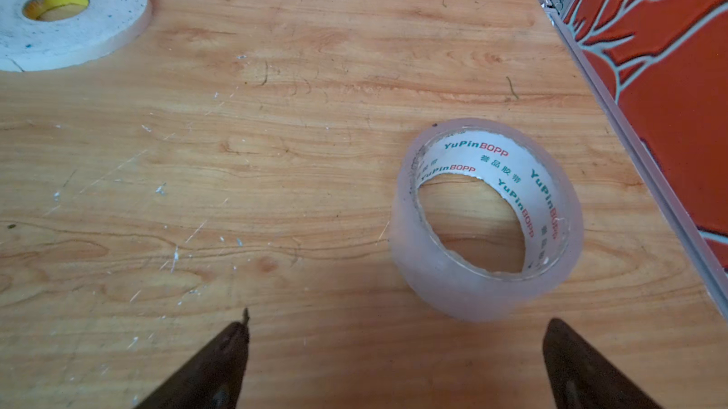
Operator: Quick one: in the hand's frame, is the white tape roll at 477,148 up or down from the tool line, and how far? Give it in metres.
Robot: Up by 0.011 m.
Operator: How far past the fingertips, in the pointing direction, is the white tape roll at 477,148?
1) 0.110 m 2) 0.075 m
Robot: 1
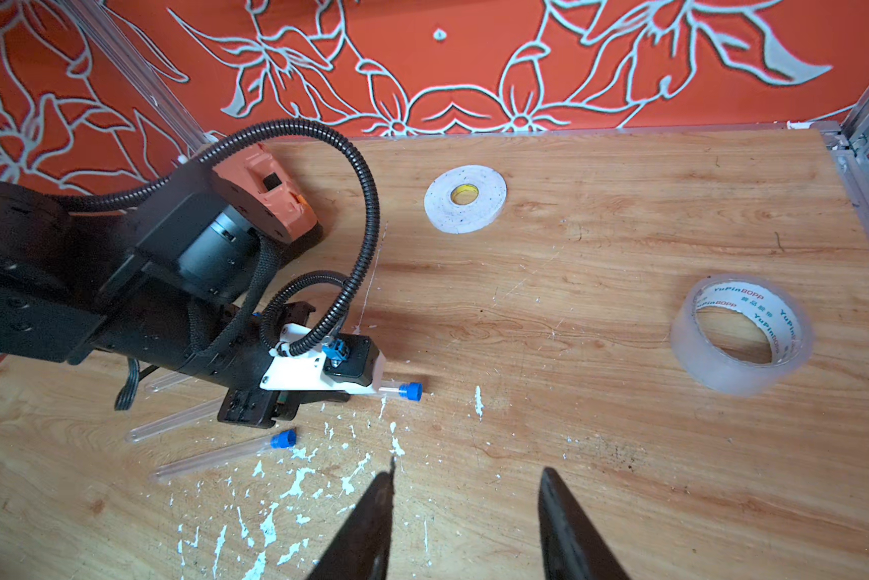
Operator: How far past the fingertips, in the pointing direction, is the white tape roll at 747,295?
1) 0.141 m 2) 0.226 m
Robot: 2
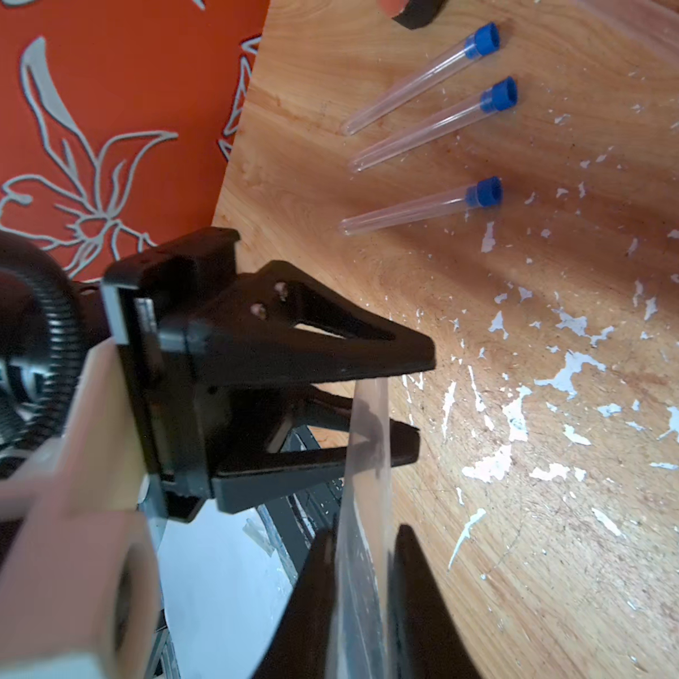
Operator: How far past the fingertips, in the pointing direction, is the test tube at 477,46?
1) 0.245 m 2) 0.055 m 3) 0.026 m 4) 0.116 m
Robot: 1
